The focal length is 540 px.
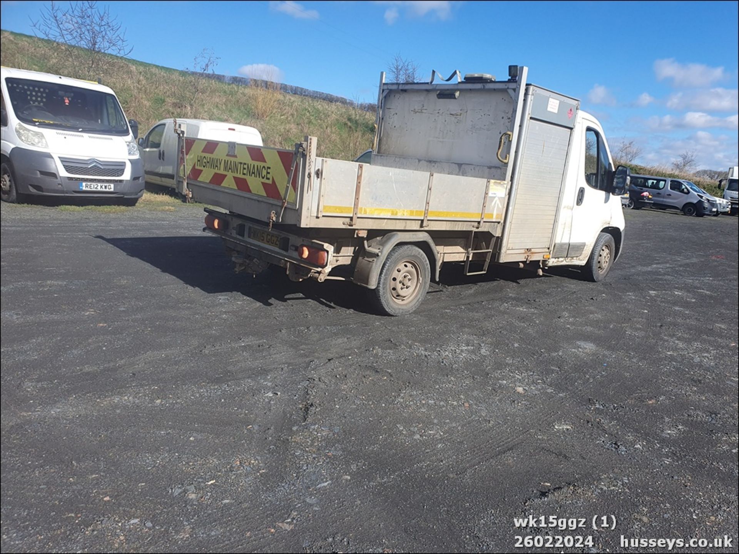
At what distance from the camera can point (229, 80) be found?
936 inches

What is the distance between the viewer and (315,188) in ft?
16.2

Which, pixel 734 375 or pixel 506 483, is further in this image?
pixel 734 375

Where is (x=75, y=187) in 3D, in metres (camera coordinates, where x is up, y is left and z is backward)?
(0.37, 1.19, -2.21)

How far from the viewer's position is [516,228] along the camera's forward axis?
738cm

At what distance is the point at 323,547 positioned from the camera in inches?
103

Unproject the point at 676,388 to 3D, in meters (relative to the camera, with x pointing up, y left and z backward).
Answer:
(-1.08, -2.95, -5.23)

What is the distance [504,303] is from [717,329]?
296 centimetres

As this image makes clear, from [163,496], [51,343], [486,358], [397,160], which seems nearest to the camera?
[163,496]

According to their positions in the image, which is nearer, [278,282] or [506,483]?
[506,483]

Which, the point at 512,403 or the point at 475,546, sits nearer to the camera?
the point at 475,546

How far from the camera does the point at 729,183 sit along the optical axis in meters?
37.8

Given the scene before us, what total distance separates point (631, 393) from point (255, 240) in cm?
412

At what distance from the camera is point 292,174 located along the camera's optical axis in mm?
4961

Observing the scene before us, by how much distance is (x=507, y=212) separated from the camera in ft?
23.5

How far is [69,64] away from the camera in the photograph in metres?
2.62

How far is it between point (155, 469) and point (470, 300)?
211 inches

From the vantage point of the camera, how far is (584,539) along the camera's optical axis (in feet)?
9.81

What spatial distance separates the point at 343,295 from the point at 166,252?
277 cm

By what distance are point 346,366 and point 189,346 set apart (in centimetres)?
133

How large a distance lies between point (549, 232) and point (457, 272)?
1666 millimetres

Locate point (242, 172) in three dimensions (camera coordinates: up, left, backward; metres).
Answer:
(1.09, 1.32, -5.65)

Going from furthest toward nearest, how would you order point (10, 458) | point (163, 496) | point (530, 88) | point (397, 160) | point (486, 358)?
1. point (397, 160)
2. point (530, 88)
3. point (486, 358)
4. point (163, 496)
5. point (10, 458)
